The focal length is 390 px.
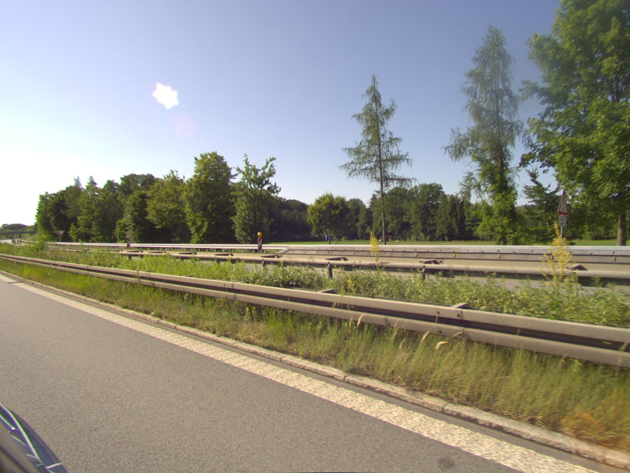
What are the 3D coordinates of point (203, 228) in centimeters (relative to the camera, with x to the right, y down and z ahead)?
(-1050, -77, 3761)

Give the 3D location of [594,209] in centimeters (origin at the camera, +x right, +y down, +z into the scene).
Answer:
(1373, -127, 1865)

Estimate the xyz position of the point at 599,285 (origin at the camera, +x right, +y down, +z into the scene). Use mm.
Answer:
(3140, 526, 4187)

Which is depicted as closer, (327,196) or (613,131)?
(613,131)

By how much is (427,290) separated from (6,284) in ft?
52.6

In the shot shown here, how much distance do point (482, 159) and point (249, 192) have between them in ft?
63.9

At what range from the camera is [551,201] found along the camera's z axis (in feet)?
65.0

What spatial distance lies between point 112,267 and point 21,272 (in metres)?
7.88

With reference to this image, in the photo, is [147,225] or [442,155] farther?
[147,225]

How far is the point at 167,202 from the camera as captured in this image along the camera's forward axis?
1881 inches

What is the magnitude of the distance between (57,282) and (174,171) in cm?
3673

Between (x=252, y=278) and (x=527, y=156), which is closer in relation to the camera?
(x=252, y=278)

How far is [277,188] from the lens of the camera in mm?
33259

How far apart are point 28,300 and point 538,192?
21815 mm

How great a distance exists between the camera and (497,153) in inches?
747

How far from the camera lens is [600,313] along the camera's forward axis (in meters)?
3.58

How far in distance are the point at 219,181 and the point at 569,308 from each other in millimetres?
36513

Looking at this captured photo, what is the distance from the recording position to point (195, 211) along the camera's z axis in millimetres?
38062

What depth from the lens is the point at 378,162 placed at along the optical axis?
24.7m

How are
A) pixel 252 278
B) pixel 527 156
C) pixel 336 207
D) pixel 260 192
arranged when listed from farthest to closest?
pixel 260 192 > pixel 336 207 > pixel 527 156 > pixel 252 278

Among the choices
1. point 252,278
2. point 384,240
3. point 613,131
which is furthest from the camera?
point 384,240

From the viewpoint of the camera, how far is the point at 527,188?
20962 mm

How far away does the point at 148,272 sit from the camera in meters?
9.51
